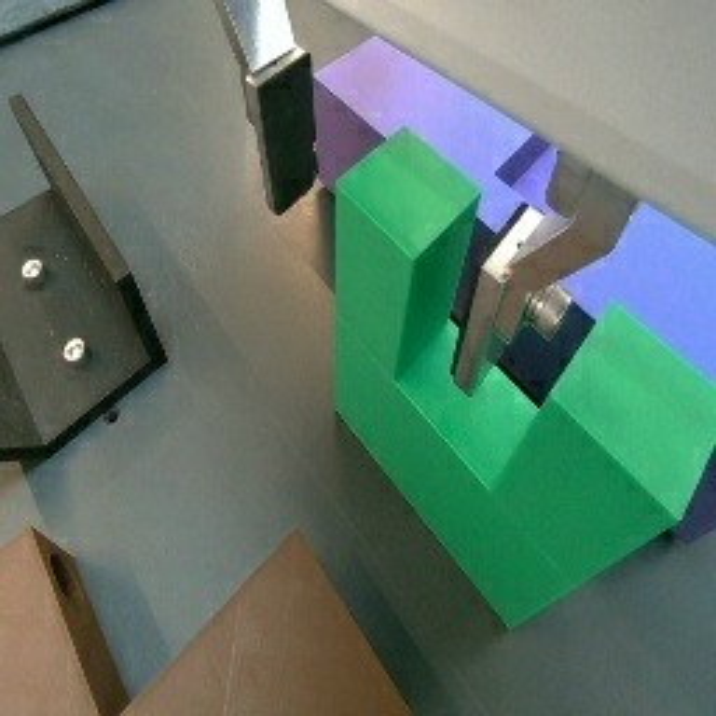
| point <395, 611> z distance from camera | 16.8 cm. |
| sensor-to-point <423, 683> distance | 15.8 cm. |
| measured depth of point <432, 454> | 15.1 cm. |
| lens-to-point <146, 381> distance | 20.7 cm. |
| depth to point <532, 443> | 10.7 cm. |
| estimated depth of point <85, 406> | 19.3 cm. |
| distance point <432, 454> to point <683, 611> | 11.7 cm. |
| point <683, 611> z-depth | 17.1 cm. |
